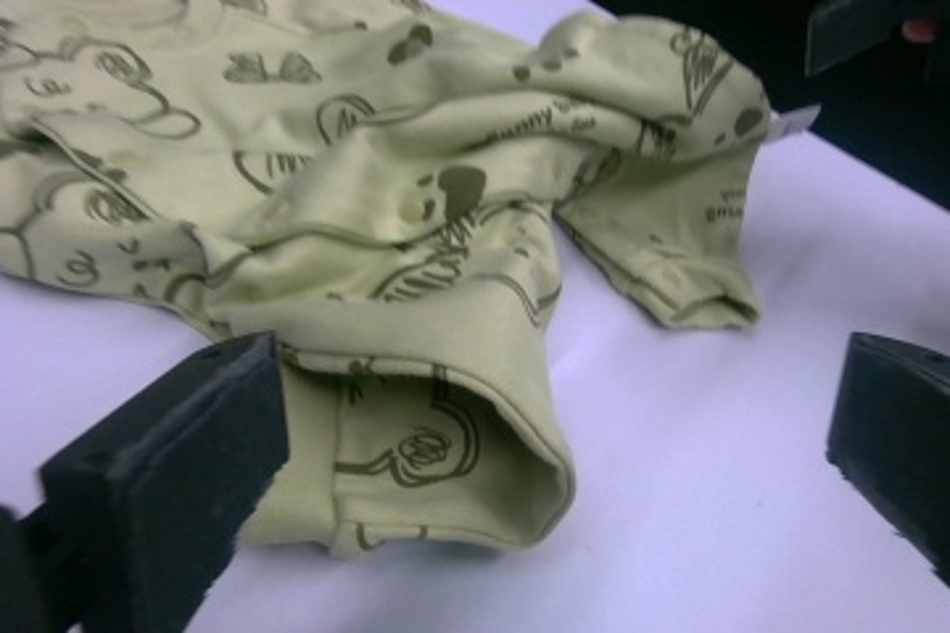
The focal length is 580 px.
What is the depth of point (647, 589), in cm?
17.0
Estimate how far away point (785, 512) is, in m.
0.205
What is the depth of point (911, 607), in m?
0.195
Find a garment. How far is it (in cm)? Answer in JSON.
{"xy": [331, 214], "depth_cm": 18.2}
